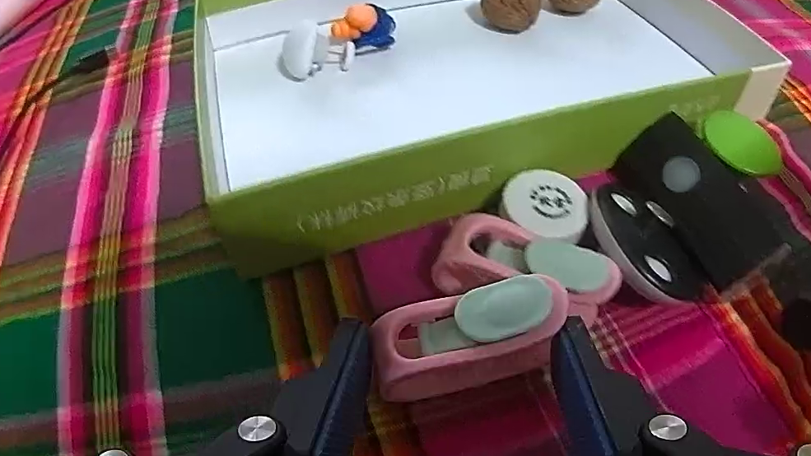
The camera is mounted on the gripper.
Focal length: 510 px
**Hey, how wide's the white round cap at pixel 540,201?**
The white round cap at pixel 540,201: about 2.6cm.

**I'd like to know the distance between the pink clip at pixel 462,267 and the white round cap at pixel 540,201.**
The distance is about 3.4cm.

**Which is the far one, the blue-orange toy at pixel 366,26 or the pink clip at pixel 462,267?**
The farther one is the blue-orange toy.

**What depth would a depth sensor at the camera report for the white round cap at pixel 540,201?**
Around 15.0cm.

